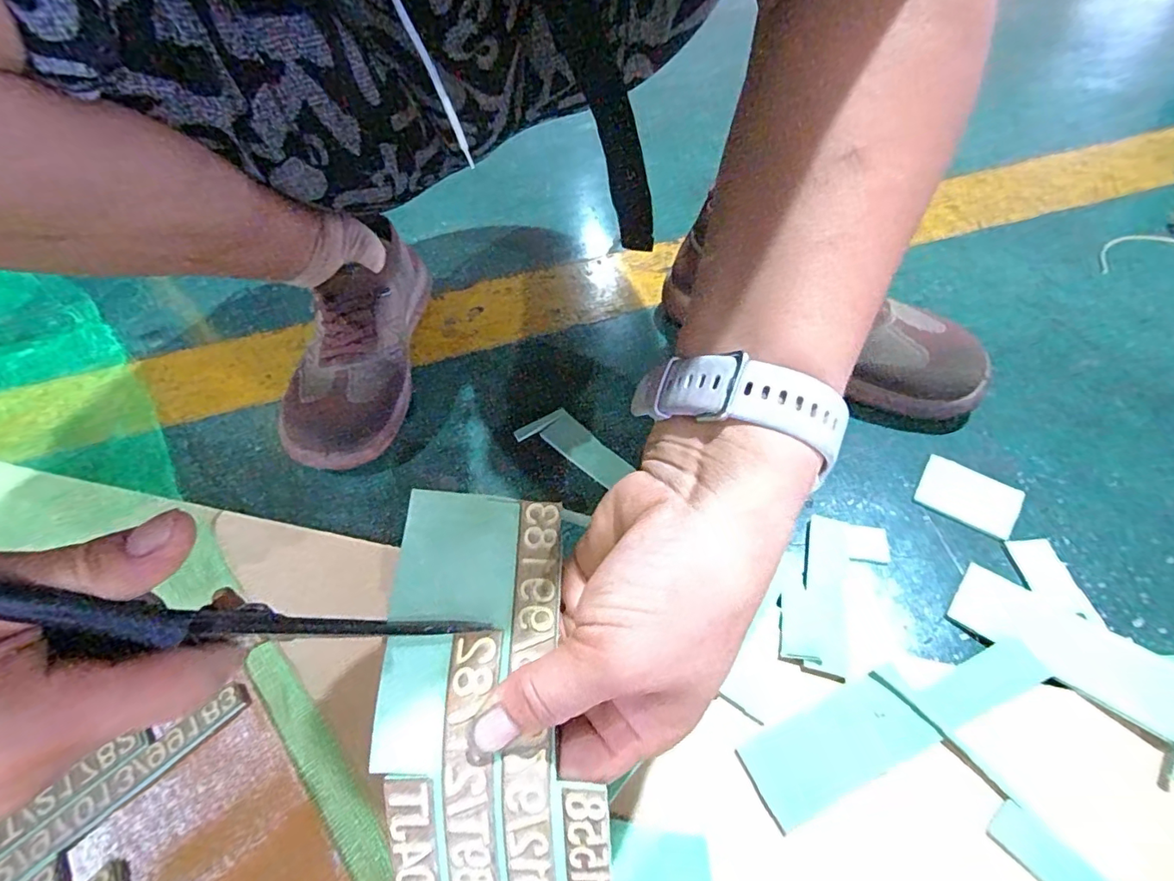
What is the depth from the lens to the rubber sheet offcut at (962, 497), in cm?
33.5
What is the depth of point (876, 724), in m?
0.25
